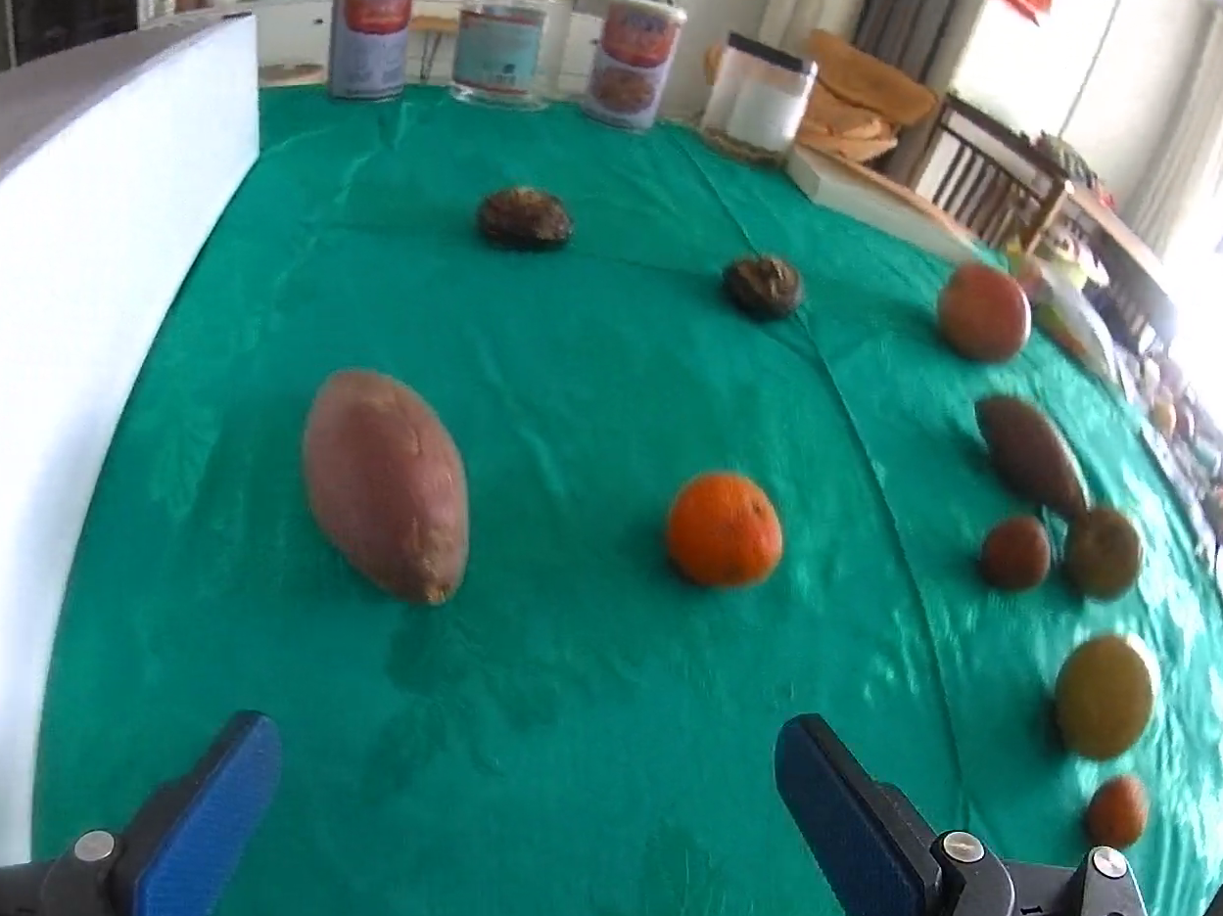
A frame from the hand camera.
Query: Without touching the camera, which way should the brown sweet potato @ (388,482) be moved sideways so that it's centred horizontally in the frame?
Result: Right.
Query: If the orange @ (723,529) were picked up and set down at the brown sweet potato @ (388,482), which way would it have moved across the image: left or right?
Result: Left.
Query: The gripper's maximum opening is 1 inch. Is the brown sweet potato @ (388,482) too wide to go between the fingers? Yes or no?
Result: Yes.
